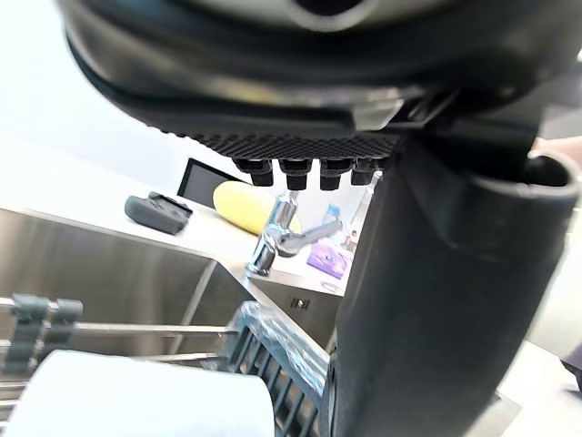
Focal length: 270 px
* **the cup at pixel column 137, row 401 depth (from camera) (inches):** 5.0
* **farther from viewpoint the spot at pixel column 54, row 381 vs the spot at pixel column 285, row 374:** spot at pixel column 285, row 374
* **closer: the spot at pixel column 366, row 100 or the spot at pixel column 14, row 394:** spot at pixel column 366, row 100
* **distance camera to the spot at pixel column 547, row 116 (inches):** 1.7
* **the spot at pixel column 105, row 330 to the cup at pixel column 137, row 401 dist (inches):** 4.1
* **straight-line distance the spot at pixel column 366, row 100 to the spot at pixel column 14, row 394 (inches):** 10.5
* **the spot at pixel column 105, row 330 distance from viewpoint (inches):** 8.0
